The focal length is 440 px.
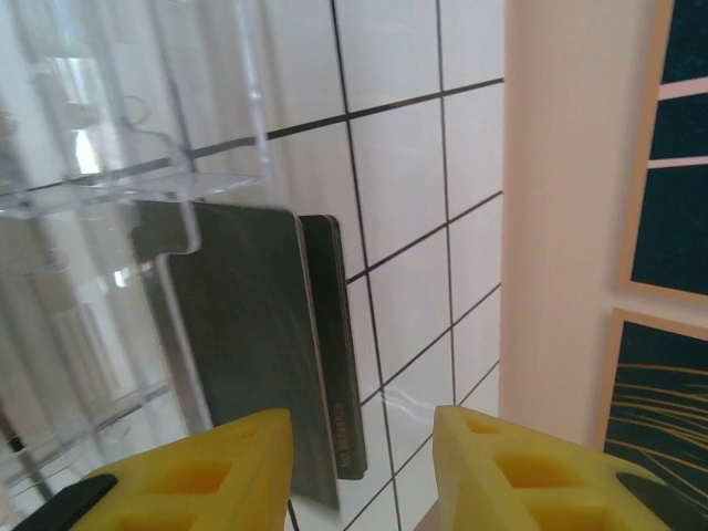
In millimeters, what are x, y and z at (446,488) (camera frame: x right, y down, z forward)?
(18, 43, 85)

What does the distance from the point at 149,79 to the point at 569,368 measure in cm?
47.4

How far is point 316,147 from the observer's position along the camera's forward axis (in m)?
0.241

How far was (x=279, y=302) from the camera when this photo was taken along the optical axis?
0.108 metres

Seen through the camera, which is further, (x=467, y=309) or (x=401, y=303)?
(x=467, y=309)

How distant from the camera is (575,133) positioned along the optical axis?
14.93 inches

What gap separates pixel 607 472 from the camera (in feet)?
0.204

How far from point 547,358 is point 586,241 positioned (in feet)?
0.484

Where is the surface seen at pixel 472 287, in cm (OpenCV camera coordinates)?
(11.3, 1.6, 41.3)

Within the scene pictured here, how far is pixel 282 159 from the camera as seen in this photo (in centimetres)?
22.6

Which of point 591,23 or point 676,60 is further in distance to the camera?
point 591,23

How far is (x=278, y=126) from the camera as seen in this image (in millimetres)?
220

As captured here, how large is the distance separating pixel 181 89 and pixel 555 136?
33.2 centimetres

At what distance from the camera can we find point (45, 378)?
0.539 feet

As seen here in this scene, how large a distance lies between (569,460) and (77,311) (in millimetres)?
173

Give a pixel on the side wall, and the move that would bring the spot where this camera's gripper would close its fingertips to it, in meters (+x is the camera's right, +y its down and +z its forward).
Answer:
(554, 222), offset (0.192, -0.080, 0.328)

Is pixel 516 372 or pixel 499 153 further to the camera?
pixel 516 372

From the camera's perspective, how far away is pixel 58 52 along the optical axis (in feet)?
0.489
